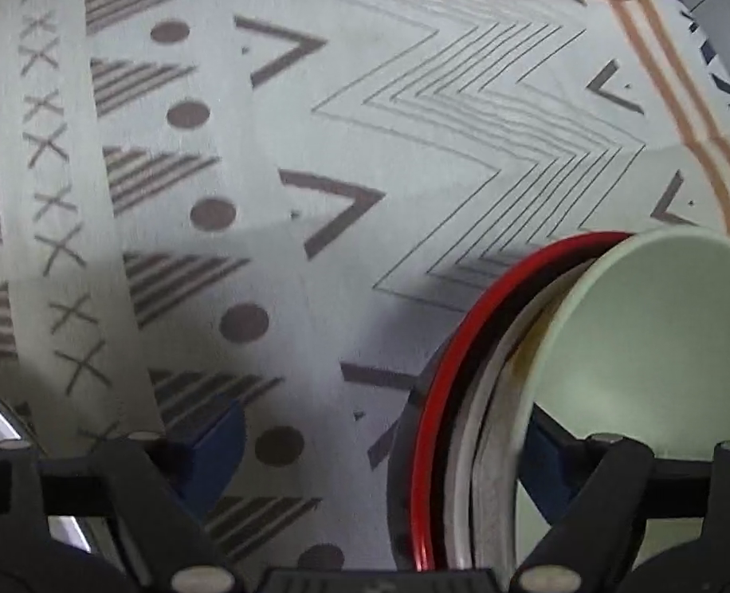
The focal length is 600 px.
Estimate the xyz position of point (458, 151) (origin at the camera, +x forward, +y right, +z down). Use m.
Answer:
(0.263, 0.043, -0.066)

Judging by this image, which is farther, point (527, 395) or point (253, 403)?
point (253, 403)

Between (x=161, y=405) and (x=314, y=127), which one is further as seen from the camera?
(x=314, y=127)

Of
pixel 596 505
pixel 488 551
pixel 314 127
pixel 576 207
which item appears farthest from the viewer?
pixel 576 207

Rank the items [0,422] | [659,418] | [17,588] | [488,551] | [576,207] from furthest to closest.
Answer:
[576,207]
[659,418]
[0,422]
[488,551]
[17,588]

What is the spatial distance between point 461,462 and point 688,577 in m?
0.079

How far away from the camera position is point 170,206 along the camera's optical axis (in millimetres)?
217

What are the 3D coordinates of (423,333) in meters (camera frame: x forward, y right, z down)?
(0.235, 0.023, 0.015)

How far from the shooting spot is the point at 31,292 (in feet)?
0.628

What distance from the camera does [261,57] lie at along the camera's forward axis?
247 millimetres

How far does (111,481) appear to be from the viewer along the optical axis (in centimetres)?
8.4

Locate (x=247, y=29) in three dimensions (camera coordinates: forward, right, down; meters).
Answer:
(0.248, -0.054, -0.121)

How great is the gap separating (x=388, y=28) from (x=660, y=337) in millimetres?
194

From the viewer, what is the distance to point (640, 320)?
18.5 centimetres

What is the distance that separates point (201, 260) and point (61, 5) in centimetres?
14.3

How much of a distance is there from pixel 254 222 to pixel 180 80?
0.073 m

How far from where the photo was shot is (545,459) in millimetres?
115

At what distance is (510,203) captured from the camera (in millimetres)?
265

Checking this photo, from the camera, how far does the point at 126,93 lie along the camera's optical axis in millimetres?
223

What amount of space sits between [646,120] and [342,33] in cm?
19.0

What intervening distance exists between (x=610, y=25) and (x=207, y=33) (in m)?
0.256

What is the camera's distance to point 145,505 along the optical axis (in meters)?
0.078
